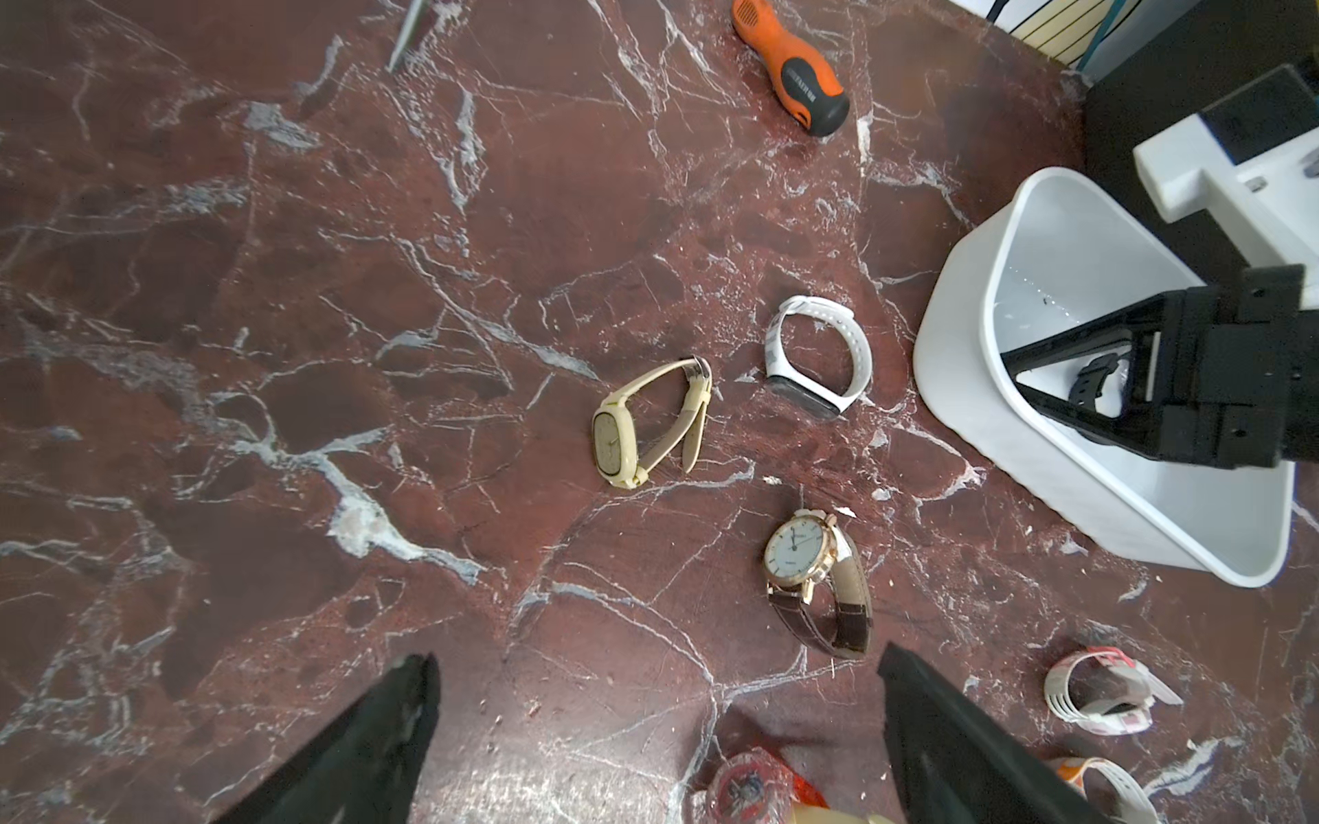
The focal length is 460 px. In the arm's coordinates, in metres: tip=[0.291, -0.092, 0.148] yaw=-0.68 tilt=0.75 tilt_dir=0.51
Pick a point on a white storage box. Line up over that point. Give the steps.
White storage box: at (964, 342)
Going straight down, the gripper lands at: (567, 585)
Error right in the picture ≈ 0.204 m
Error up in the picture ≈ 0.116 m
Picture right, in the arm's axes = (cos(yaw), sin(yaw)) = (cos(-0.68), sin(-0.68)) = (0.778, -0.629)
Picture up, in the arm's axes = (-sin(yaw), cos(yaw)) = (0.629, 0.778)
Move = error right × picture right + error up × picture up = 0.204 × (0.778, -0.629) + 0.116 × (0.629, 0.778) = (0.232, -0.038) m
Goal = tip + move = (0.291, -0.092) + (0.232, -0.038) = (0.523, -0.130) m
Distance to move = √(0.232² + (-0.038)²) = 0.235 m
Lined up to begin with (within 0.02 m)? 0.235 ≥ 0.02, so no
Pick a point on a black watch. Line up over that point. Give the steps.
Black watch: at (1095, 374)
Going straight down, the gripper lands at: (567, 585)
Error right in the picture ≈ 0.343 m
Error up in the picture ≈ 0.115 m
Picture right, in the arm's axes = (cos(yaw), sin(yaw)) = (cos(-0.68), sin(-0.68)) = (0.778, -0.629)
Picture up, in the arm's axes = (-sin(yaw), cos(yaw)) = (0.629, 0.778)
Move = error right × picture right + error up × picture up = 0.343 × (0.778, -0.629) + 0.115 × (0.629, 0.778) = (0.339, -0.126) m
Goal = tip + move = (0.291, -0.092) + (0.339, -0.126) = (0.630, -0.218) m
Distance to move = √(0.339² + (-0.126)²) = 0.362 m
Lined up to begin with (within 0.02 m)? 0.362 ≥ 0.02, so no
